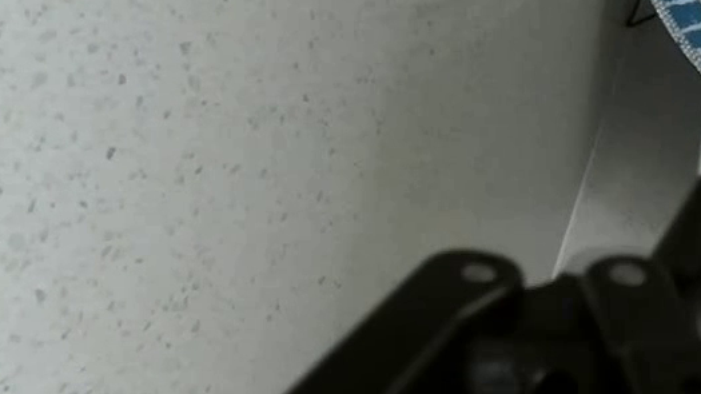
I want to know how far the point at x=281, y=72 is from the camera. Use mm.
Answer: The camera is 349 mm from the point at x=281, y=72.
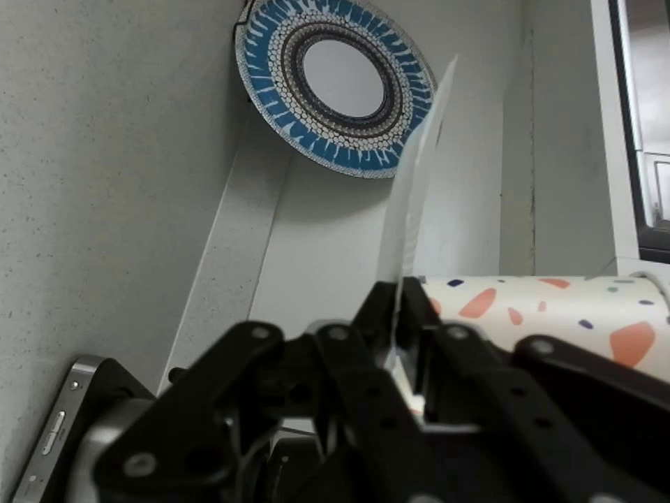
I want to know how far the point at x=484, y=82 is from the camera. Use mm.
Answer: The camera is 1059 mm from the point at x=484, y=82.
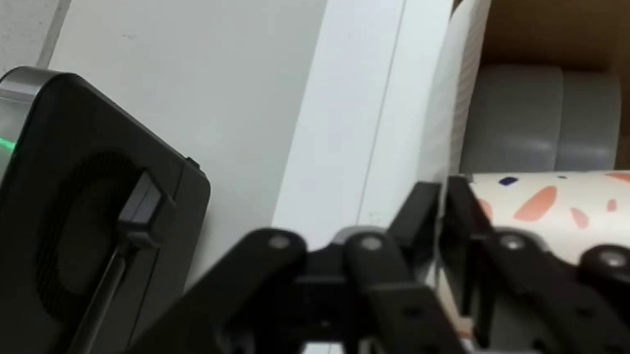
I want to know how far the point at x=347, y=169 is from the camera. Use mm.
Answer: The camera is 228 mm from the point at x=347, y=169.
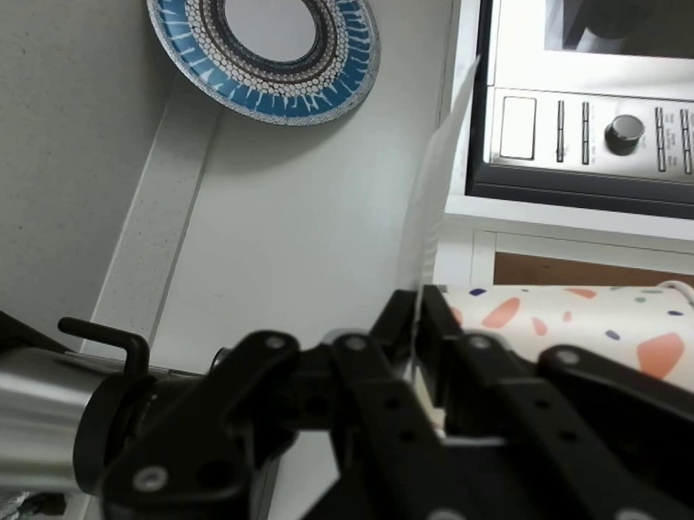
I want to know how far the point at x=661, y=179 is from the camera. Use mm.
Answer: The camera is 471 mm from the point at x=661, y=179.
